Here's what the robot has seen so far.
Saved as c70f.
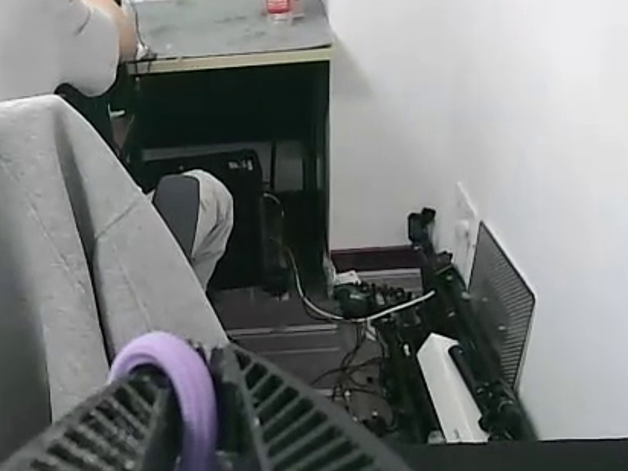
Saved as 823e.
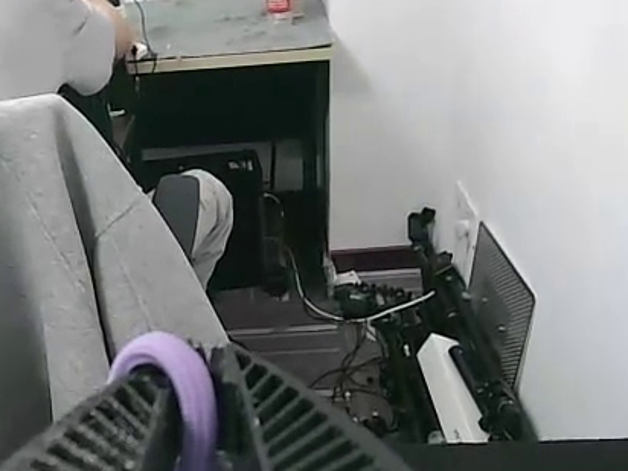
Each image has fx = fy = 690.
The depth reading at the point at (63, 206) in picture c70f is 0.57 m.
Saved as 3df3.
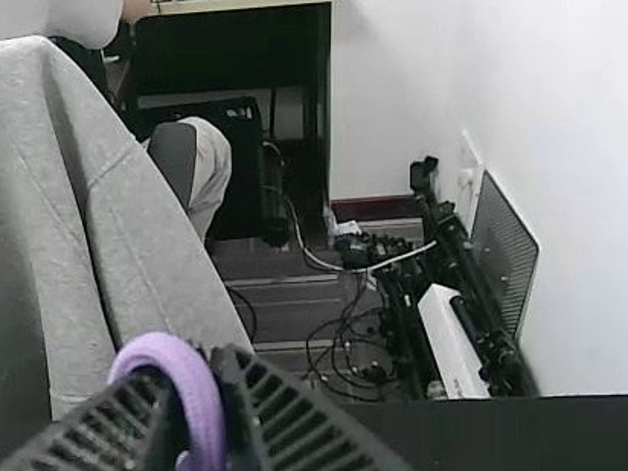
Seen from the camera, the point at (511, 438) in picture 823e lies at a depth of 1.21 m.
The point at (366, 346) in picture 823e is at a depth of 1.72 m.
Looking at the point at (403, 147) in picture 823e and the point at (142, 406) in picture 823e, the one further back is the point at (403, 147) in picture 823e.
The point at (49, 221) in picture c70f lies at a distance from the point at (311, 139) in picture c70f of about 1.30 m.
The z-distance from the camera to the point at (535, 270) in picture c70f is 1.23 m.
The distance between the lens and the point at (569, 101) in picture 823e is 1.07 m.
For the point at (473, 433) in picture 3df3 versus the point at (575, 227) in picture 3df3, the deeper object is the point at (575, 227) in picture 3df3.
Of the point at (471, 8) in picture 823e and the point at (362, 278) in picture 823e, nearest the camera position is the point at (471, 8) in picture 823e.
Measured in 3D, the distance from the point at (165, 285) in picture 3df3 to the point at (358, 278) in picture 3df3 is 1.19 m.
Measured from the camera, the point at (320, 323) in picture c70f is 1.83 m away.
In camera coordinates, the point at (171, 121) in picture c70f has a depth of 1.78 m.
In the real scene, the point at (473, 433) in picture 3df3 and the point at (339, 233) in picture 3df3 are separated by 1.36 m, point to point.
